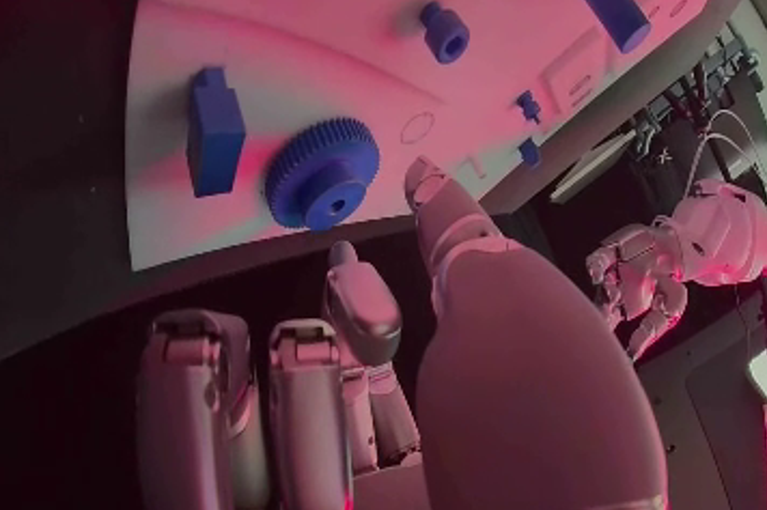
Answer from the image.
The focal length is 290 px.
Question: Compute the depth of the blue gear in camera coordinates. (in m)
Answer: around 0.121 meters

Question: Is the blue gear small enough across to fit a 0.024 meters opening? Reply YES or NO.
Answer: NO

